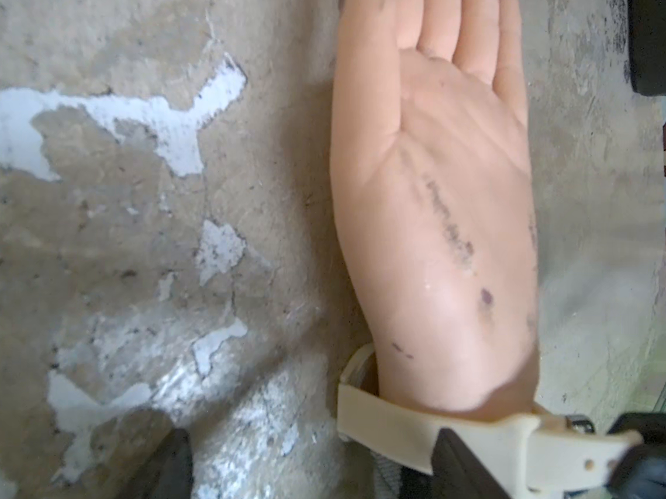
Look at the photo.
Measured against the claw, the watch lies right.
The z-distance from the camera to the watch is 98mm.
